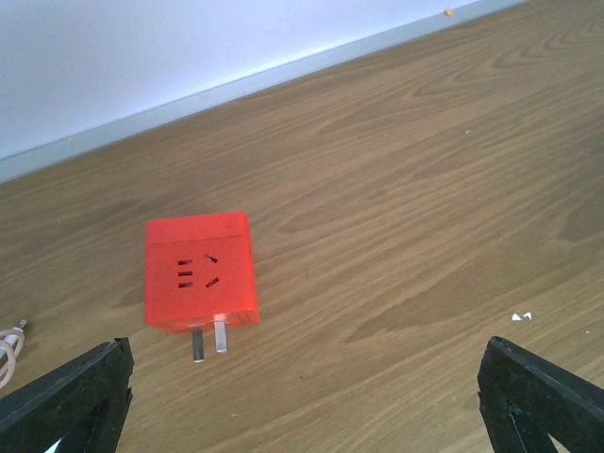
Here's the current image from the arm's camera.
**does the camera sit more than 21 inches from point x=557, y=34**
No.

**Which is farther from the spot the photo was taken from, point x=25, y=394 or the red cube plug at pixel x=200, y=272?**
The red cube plug at pixel x=200, y=272.

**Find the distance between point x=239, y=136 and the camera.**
12.0 inches.

